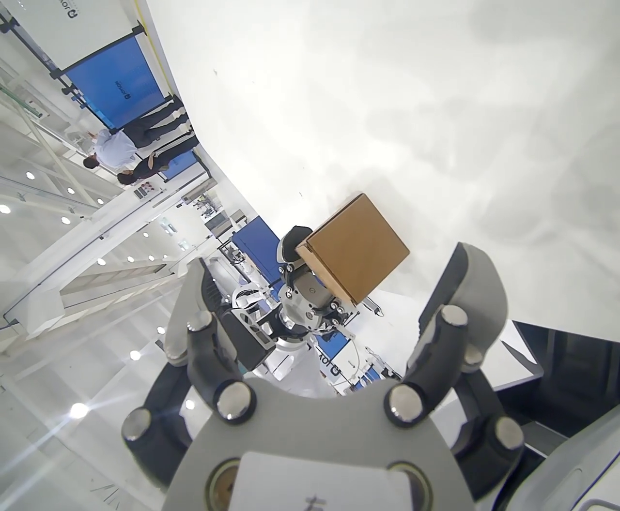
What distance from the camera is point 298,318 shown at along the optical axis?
0.32m

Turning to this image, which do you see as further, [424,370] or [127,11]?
[127,11]

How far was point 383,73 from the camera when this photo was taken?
0.454 ft

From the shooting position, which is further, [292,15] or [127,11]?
[127,11]

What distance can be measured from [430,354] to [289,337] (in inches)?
11.76

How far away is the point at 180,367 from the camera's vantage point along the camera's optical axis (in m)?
0.08

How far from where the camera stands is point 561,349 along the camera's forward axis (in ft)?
1.85

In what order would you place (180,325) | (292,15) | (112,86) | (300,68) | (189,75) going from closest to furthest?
(180,325) < (292,15) < (300,68) < (189,75) < (112,86)

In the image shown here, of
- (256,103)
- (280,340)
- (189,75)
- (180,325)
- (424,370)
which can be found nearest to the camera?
(424,370)

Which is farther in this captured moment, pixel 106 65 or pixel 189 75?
pixel 106 65

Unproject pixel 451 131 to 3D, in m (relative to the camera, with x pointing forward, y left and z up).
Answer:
(0.132, -0.076, 0.066)

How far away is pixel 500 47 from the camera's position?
9.1 cm

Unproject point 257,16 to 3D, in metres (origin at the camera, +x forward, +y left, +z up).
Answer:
(0.182, 0.051, 0.194)

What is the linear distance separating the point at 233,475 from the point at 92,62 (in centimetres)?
460.4

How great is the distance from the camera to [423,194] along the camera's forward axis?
0.592 ft

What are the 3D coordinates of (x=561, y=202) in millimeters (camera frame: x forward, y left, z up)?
(111, -122, 23)

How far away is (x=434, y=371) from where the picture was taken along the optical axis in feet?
0.21

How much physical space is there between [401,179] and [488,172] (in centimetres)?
6.4

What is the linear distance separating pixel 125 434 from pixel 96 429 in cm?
494.0

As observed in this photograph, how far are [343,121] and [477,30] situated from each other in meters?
0.11

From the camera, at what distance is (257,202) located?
677 mm

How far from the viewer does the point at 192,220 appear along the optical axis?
5827 mm
